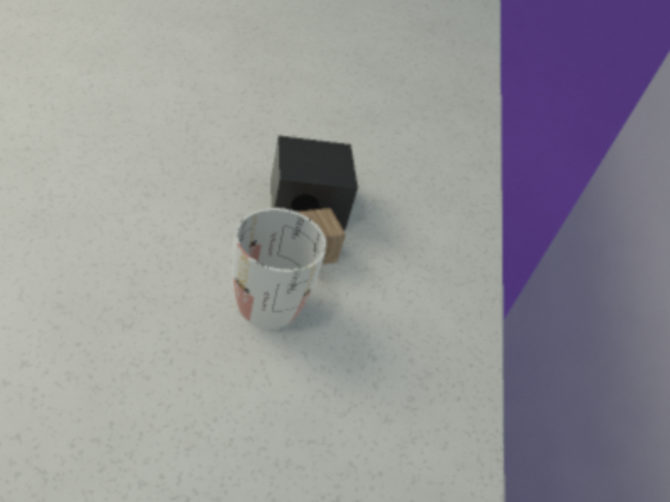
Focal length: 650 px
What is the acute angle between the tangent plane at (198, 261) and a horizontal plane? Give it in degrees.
Roughly 0°.
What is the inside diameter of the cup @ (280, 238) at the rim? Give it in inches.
Roughly 2.7 inches.
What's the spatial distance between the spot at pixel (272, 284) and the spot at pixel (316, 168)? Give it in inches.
Roughly 6.8 inches.
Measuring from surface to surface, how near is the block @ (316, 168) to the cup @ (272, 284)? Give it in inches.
Roughly 2.9 inches.
